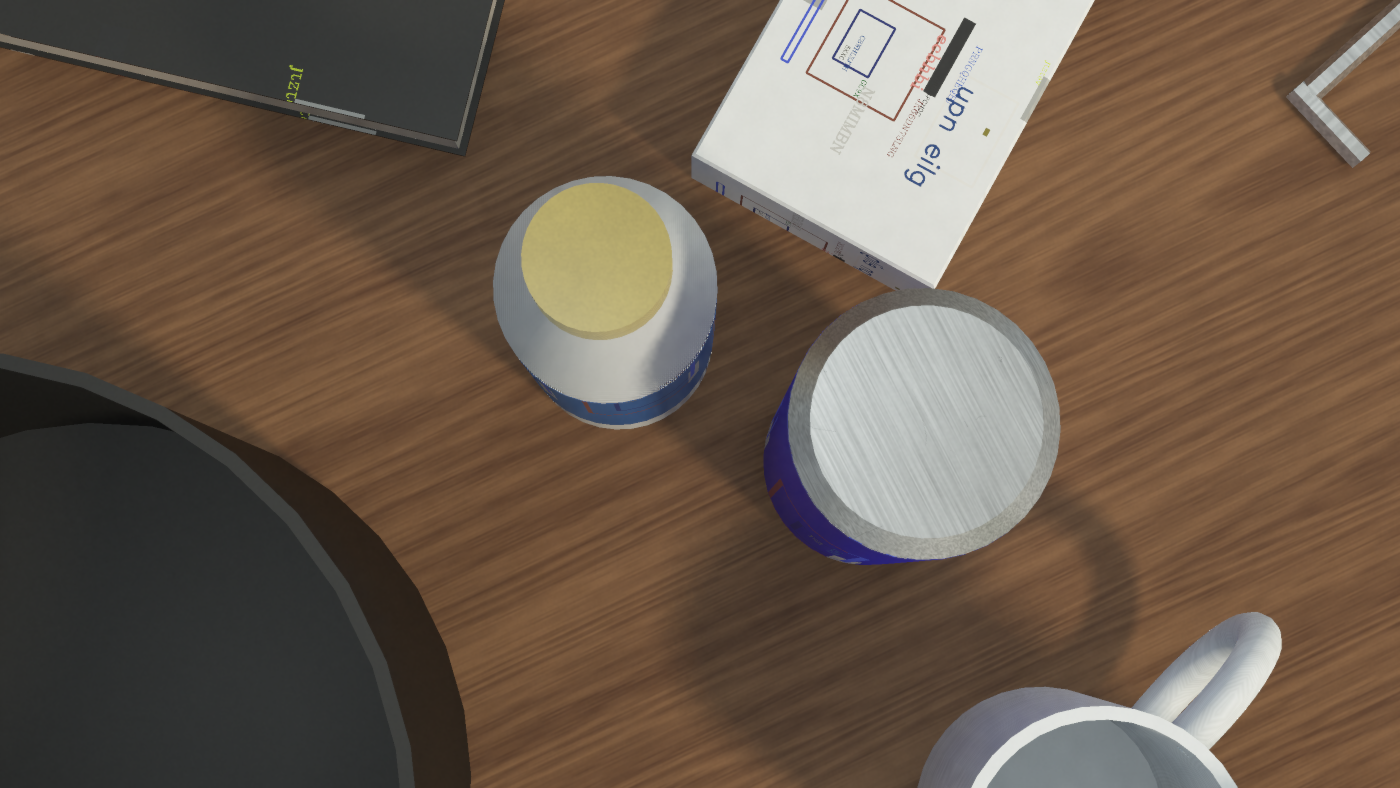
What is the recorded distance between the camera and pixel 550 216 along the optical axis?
14.96 inches

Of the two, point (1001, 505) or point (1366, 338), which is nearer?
point (1001, 505)

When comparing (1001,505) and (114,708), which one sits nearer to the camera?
(1001,505)

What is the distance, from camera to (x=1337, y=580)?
49.8 centimetres

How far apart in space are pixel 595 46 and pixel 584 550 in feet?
0.44

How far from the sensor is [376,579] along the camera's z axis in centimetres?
42.9

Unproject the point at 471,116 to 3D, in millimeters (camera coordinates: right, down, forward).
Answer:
(-61, -74, 508)

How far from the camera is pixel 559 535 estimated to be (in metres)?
0.50

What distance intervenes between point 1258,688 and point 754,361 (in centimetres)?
15.2

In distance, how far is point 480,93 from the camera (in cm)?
50.9

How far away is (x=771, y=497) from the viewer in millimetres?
488

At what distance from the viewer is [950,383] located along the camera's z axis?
368mm

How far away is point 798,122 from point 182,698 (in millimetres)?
215

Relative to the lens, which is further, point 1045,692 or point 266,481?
point 1045,692

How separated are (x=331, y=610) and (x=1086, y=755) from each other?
0.20 metres

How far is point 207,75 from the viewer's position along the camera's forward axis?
49.1 cm

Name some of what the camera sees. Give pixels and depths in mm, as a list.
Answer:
- mug [1113, 741]: 490 mm

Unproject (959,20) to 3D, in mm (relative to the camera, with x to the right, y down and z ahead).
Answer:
(66, -94, 483)
